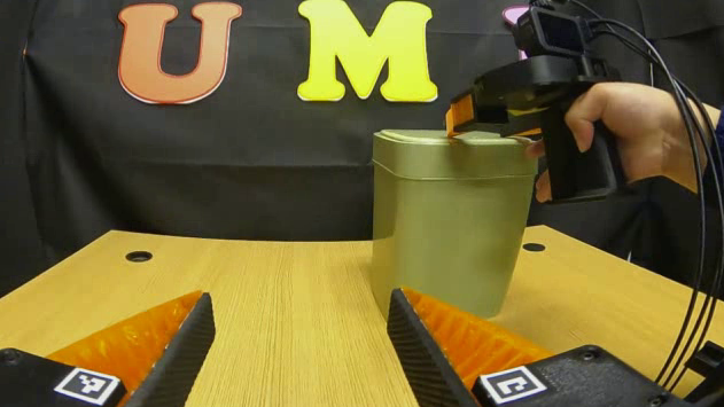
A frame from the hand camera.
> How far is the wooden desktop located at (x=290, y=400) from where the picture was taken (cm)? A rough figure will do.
Close to 31 cm.
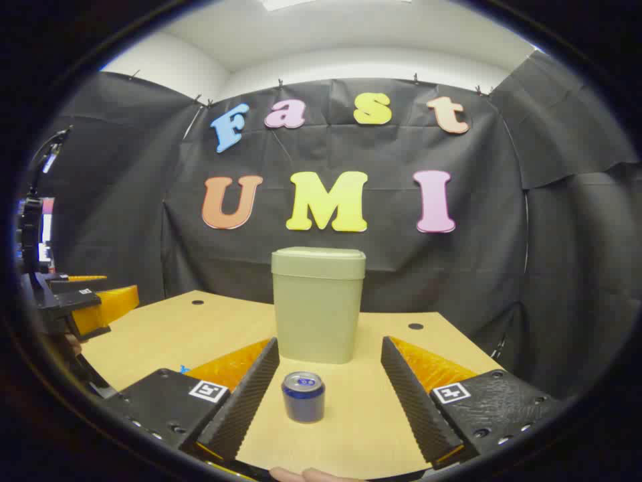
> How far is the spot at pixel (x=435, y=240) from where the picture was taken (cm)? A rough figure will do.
Close to 78 cm.
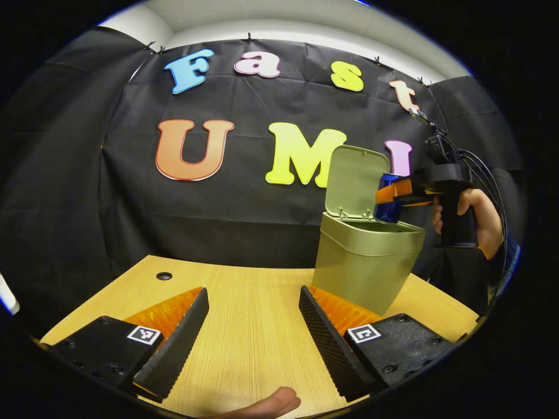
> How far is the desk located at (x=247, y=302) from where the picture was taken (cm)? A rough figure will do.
Close to 40 cm.
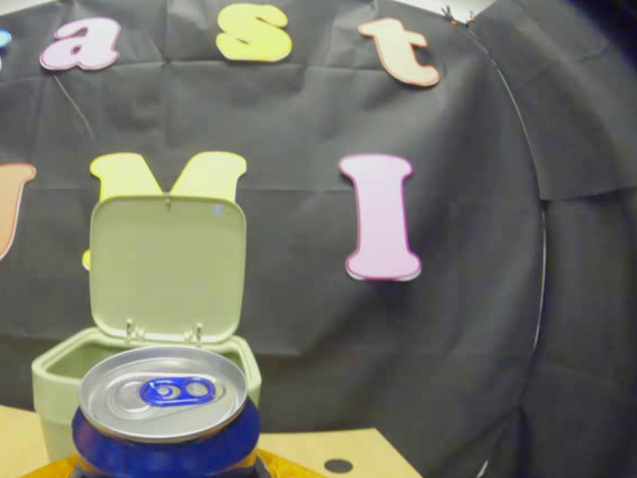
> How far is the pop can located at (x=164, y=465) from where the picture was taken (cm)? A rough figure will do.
Close to 7 cm.
